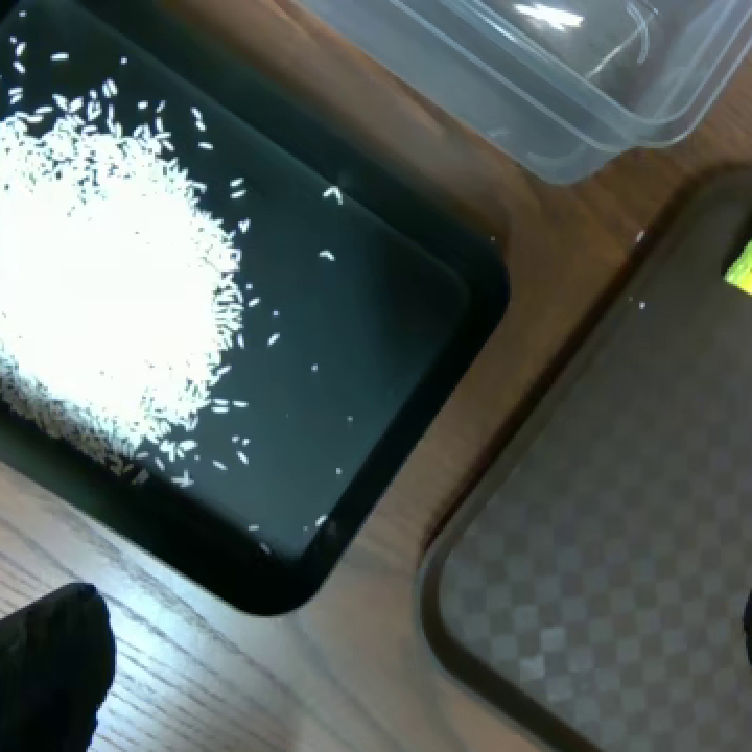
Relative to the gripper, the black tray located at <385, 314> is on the left.
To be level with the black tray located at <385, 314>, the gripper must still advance 234 millimeters.
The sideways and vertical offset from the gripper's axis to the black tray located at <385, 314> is 19 millimeters to the left and 44 millimeters down.
